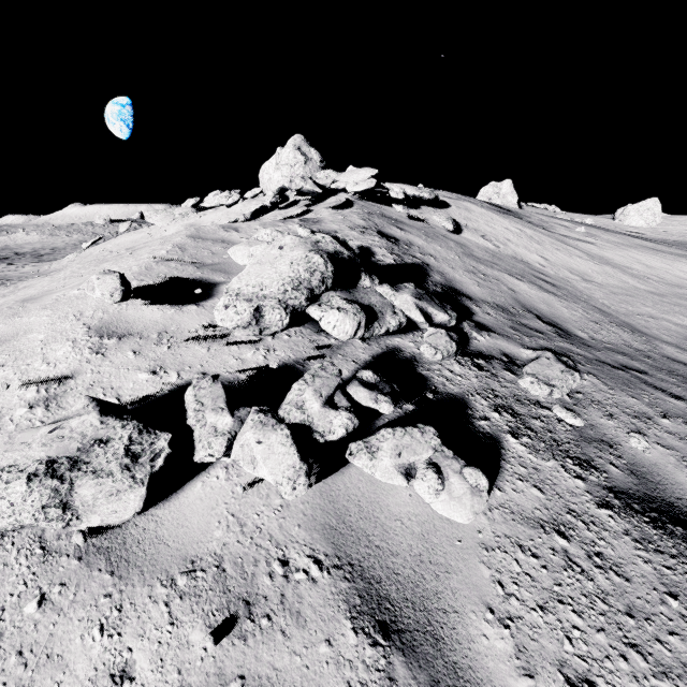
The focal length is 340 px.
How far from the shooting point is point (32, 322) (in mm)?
4004

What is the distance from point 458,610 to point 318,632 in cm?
80

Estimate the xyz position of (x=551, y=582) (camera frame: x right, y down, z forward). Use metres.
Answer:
(1.29, 1.49, 2.14)

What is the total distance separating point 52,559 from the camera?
1.94m

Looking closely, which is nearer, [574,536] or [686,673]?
[686,673]

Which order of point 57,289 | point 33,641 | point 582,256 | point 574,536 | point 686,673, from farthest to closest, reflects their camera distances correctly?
point 582,256
point 57,289
point 574,536
point 686,673
point 33,641

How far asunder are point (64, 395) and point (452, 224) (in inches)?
418

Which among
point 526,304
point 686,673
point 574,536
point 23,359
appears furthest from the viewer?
point 526,304

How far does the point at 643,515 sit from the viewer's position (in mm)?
2672

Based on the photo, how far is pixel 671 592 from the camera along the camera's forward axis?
7.24 ft

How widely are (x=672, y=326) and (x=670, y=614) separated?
27.3 feet

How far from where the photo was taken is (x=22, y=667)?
5.20ft

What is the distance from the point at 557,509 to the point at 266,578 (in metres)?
2.16

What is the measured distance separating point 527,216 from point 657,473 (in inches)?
706

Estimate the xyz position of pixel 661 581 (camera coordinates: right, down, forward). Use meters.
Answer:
(2.09, 1.56, 2.26)

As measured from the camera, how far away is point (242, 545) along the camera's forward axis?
2080 millimetres

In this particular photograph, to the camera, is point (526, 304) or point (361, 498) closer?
point (361, 498)

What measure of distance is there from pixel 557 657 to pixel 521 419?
76.8 inches

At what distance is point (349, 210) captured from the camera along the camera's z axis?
947 centimetres

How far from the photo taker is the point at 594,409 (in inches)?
148

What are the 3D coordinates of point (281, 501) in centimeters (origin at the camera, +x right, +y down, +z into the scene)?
(-42, 107, 232)

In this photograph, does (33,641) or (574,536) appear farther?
(574,536)

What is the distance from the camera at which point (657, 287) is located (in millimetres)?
11031
